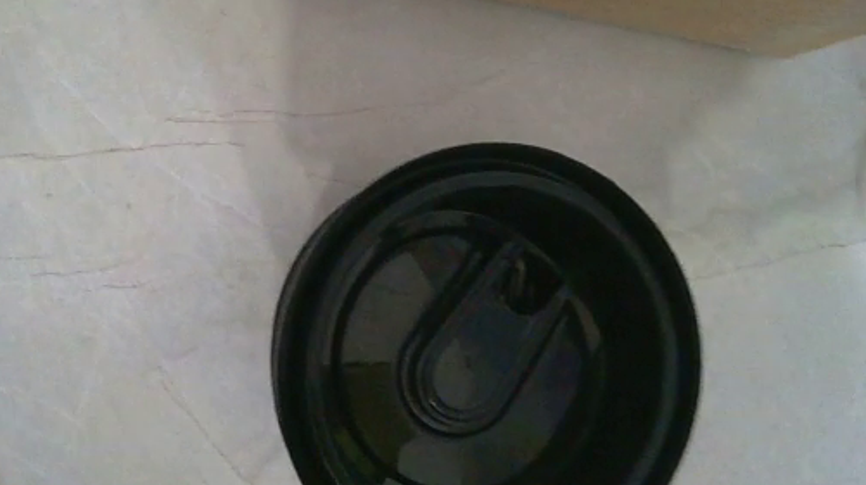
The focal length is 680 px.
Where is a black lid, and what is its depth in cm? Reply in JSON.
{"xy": [488, 365], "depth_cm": 16.5}
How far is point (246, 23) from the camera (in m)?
0.177
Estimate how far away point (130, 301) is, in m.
0.185
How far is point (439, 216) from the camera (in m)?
0.150
